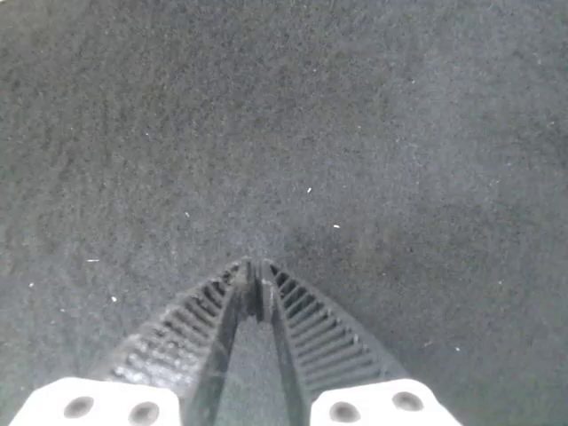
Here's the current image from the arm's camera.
> More than 80 mm between the camera and pixel <194, 269>?
yes
> How far is pixel <483, 295> away from pixel <343, 48>?
107 mm
> What depth would a depth sensor at the camera report for pixel <343, 48>?
157 mm
> depth of pixel <164, 269>
152 mm
> How far off is pixel <184, 258> from whoever took this picture?
152 mm
